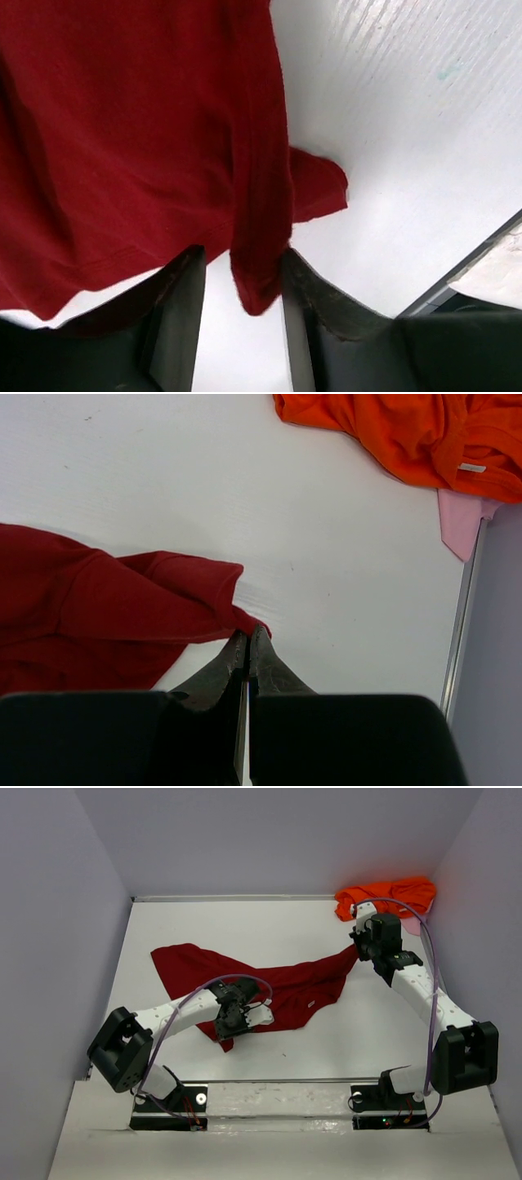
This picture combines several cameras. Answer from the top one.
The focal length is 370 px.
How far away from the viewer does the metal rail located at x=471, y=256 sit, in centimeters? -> 20.3 cm
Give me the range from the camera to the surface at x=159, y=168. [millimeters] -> 157 mm
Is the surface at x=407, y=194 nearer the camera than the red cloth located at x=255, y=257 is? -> No
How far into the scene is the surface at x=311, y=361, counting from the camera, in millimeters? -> 51 mm
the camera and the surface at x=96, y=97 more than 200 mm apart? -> No
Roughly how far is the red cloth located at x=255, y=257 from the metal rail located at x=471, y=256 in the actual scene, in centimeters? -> 13.6 cm
